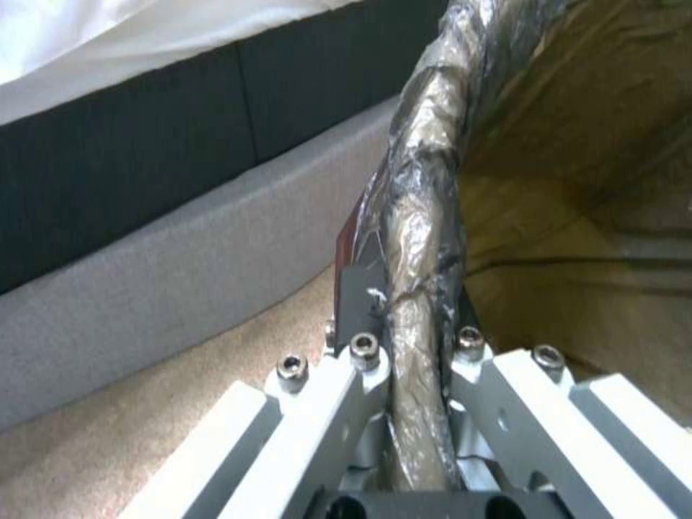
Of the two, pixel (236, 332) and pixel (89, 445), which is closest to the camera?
pixel (89, 445)
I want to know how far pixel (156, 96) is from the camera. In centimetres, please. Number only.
37.9
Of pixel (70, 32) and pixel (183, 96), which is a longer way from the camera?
pixel (183, 96)
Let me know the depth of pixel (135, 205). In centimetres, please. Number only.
41.5
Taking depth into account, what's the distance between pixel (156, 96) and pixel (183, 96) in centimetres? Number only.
3.0
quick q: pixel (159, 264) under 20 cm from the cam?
no
